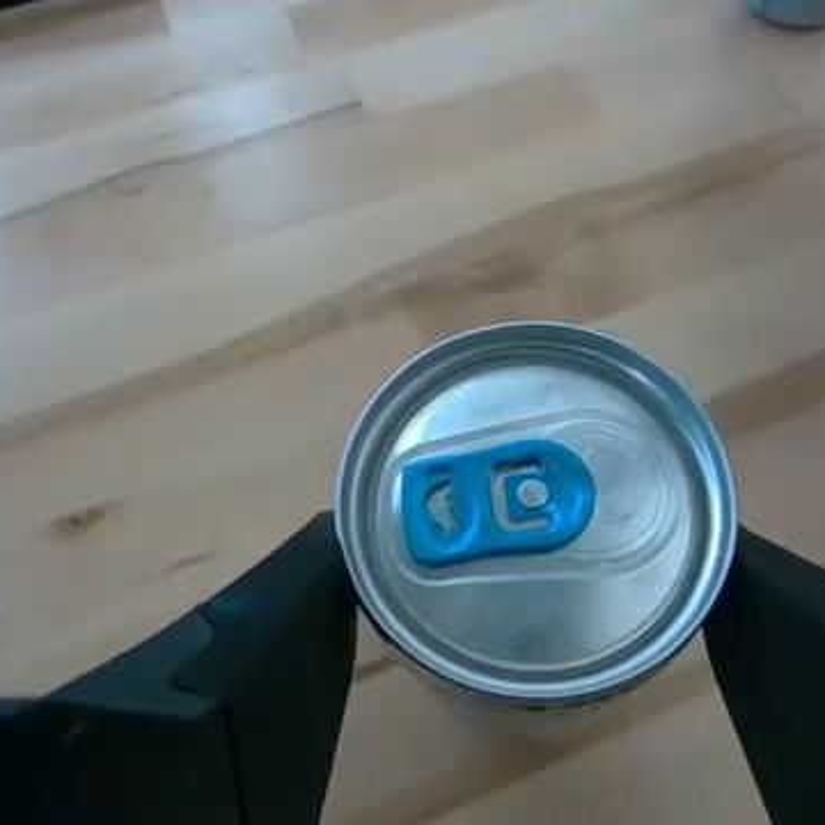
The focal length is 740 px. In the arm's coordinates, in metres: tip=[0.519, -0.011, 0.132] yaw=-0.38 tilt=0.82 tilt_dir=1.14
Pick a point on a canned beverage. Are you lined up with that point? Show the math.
Canned beverage: at (537, 516)
Spot straight below the gripper: (529, 548)
Offset right in the picture ≈ -0.001 m
Offset up in the picture ≈ 0.000 m
Picture right, in the arm's axes = (cos(yaw), sin(yaw)) = (cos(-0.38), sin(-0.38)) = (0.929, -0.371)
Picture up, in the arm's axes = (-sin(yaw), cos(yaw)) = (0.371, 0.929)
Move = offset right × picture right + offset up × picture up = -0.001 × (0.929, -0.371) + 0.000 × (0.371, 0.929) = (-0.001, 0.000) m
Target = tip + move = (0.519, -0.011) + (-0.001, 0.000) = (0.518, -0.011) m
Length of the move = √((-0.001)² + 0.000²) = 0.001 m
Lined up (within 0.02 m)? 0.001 < 0.02, so yes
